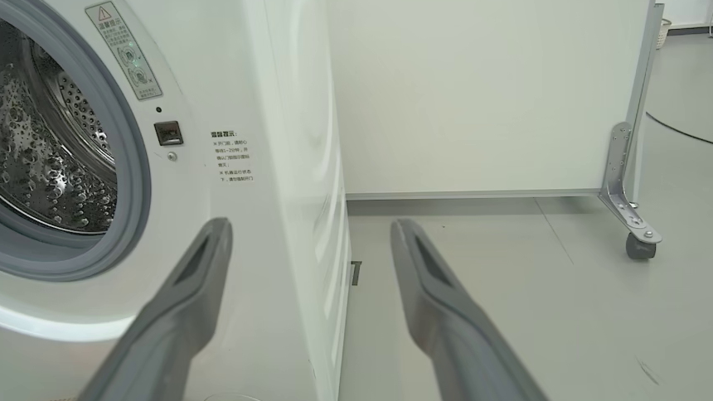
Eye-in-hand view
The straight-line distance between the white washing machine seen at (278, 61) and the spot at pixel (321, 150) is 0.199 m.
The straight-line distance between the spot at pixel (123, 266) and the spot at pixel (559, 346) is 0.624 m.
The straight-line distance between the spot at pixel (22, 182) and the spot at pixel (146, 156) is 0.320 m.
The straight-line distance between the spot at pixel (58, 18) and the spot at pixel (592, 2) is 0.805 m.
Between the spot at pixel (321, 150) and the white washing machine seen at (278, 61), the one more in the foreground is the white washing machine seen at (278, 61).
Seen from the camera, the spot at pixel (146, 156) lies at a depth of 0.327 m.
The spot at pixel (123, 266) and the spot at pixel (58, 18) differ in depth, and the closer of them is the spot at pixel (58, 18).
